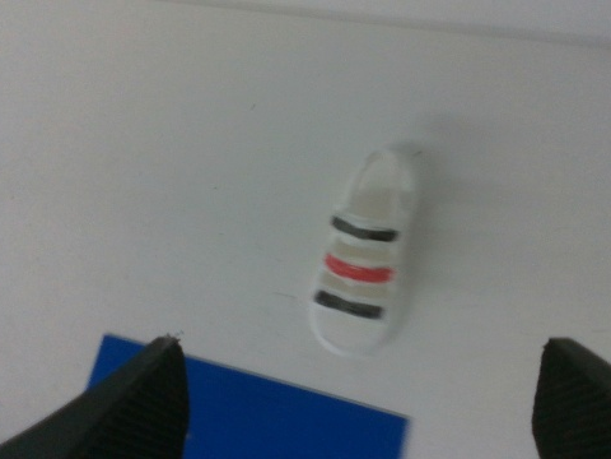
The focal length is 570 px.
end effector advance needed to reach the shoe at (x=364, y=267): 0.21 m
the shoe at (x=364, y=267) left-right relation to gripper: right
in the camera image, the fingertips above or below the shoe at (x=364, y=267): below
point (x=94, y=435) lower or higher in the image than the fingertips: lower
